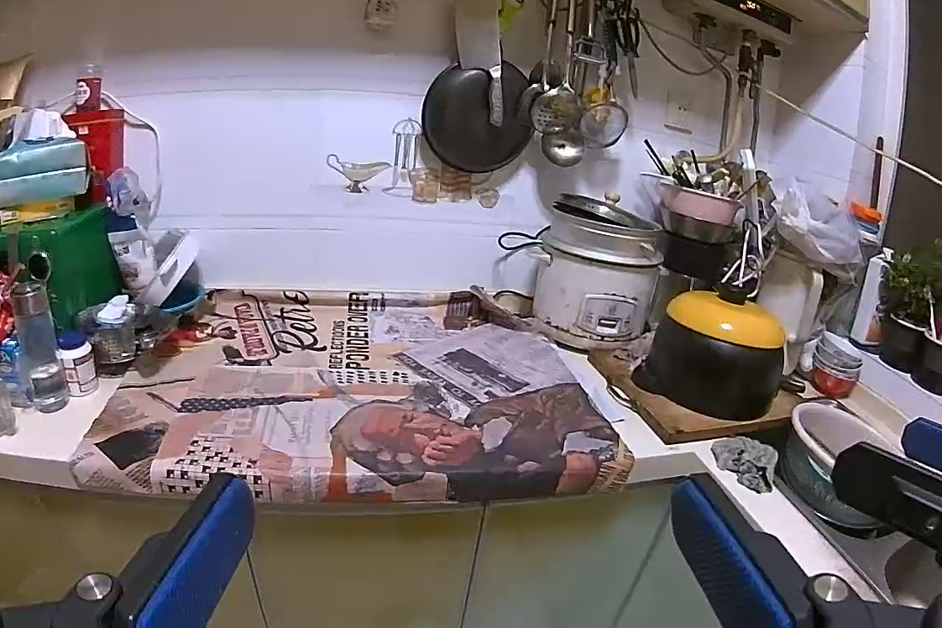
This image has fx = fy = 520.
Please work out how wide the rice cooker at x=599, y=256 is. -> Around 23.6 centimetres
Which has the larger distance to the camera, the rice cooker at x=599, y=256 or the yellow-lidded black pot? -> The rice cooker
